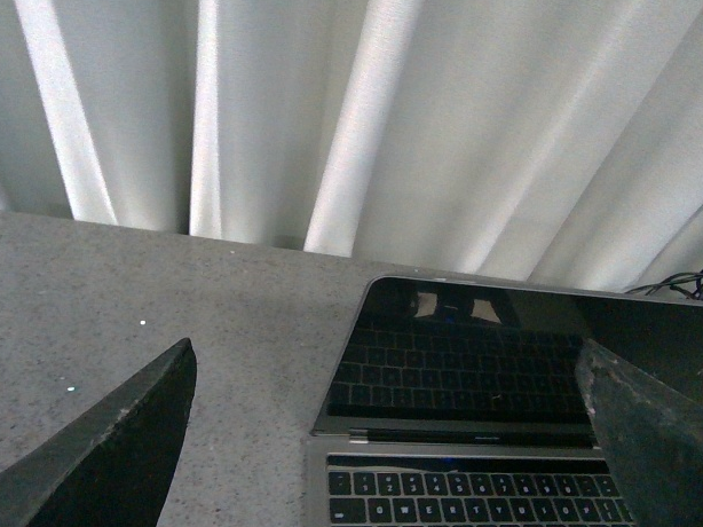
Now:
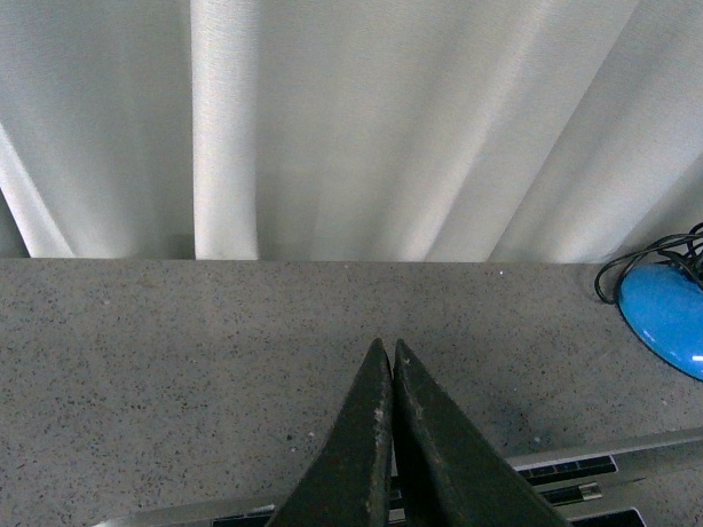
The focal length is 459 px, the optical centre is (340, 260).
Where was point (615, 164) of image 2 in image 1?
[633, 210]
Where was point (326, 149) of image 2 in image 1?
[415, 178]
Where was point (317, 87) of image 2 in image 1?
[417, 133]
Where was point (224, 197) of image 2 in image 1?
[340, 204]
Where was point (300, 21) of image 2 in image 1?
[415, 89]
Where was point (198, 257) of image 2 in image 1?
[306, 250]
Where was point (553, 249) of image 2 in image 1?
[582, 277]
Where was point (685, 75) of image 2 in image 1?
[685, 147]
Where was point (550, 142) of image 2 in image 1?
[581, 187]
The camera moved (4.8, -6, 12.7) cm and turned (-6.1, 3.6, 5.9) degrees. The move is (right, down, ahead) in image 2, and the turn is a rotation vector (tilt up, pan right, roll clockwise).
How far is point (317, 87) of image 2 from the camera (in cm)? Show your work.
Same point in image 1: (417, 133)
Lens distortion: small
Corrected for the turn = (417, 133) rotated by (6.1, -3.6, -5.9) degrees = (374, 74)
Parallax in x = 374 − 317 = 57 px
Pixels from centre = 374 − 340 = 34 px
Depth = (focal length × move right − pixels from centre × move ahead) ÷ parallax = (459 × 4.8 − 34 × 12.7) ÷ 57 = (2203.2 − 431.8) ÷ 57 = 1771.4 ÷ 57 = 31.1 cm
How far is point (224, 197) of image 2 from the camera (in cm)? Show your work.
Same point in image 1: (340, 204)
Lens distortion: small
Corrected for the turn = (340, 204) rotated by (6.1, -3.6, -5.9) degrees = (302, 155)
Parallax in x = 302 − 224 = 78 px
Pixels from centre = 302 − 340 = -38 px
Depth = (focal length × move right − pixels from centre × move ahead) ÷ parallax = (459 × 4.8 − (-38) × 12.7) ÷ 78 = (2203.2 − (-482.6)) ÷ 78 = 2685.8 ÷ 78 = 34.4 cm
